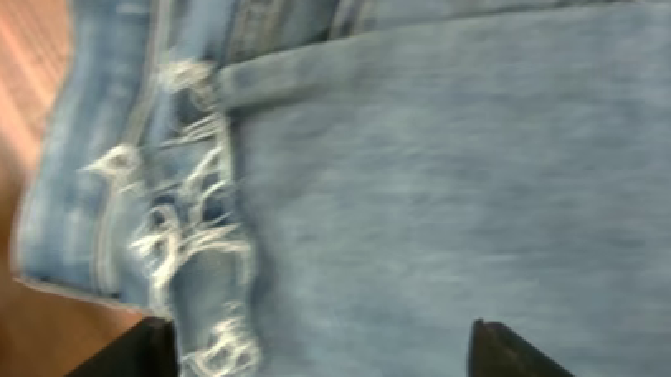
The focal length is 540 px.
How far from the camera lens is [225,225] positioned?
243 millimetres

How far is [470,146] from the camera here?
8.87 inches

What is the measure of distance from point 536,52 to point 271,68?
0.366 feet

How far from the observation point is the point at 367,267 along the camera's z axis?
23.9 centimetres

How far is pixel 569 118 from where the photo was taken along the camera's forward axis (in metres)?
0.217

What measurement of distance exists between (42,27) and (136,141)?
0.083m

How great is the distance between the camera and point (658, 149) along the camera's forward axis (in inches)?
8.34

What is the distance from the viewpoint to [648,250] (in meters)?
0.216

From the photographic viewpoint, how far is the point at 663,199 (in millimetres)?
213

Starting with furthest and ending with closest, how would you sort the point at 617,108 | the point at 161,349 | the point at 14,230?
the point at 14,230 > the point at 617,108 > the point at 161,349

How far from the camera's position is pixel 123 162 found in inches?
9.65

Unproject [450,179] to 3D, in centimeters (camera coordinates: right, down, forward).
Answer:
(4.8, -0.4, 22.8)

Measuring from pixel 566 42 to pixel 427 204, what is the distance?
3.41 inches

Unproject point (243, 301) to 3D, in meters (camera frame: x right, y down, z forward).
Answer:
(-0.042, 0.051, 0.247)

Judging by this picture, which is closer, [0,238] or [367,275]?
[367,275]

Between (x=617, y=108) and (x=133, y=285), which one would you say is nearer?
(x=617, y=108)

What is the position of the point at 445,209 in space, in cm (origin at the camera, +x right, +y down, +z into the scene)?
(4.6, 0.8, 23.0)

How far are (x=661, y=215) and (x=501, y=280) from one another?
2.63 inches

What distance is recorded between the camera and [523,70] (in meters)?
0.218

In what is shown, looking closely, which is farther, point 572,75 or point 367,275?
point 367,275

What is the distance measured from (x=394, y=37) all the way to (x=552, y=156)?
8.2 cm

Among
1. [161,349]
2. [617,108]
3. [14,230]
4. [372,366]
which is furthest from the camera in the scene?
[14,230]

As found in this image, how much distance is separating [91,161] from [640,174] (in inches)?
9.37
